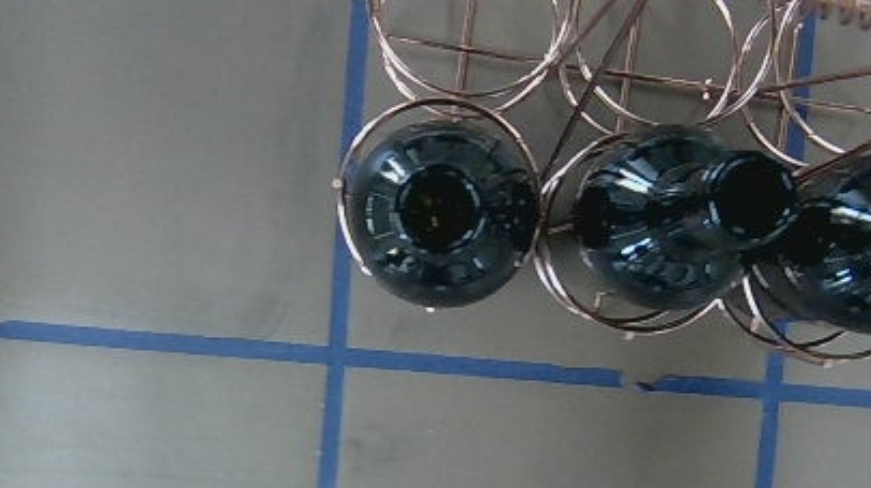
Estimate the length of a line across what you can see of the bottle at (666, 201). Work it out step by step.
Real size ≈ 6.6 cm
Edges: (609, 151), (742, 267)
Size in the image = √((742 − 609)² + (267 − 151)²) = 176 px
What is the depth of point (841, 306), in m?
0.372
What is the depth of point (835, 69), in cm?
53.1
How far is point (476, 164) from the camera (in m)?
0.358
